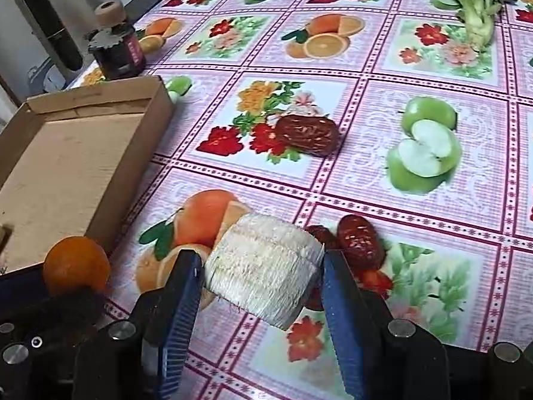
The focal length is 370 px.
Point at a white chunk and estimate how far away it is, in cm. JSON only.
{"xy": [263, 271], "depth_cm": 10.5}
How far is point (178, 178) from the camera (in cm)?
27.9
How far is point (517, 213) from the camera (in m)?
0.177
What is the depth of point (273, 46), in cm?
36.5
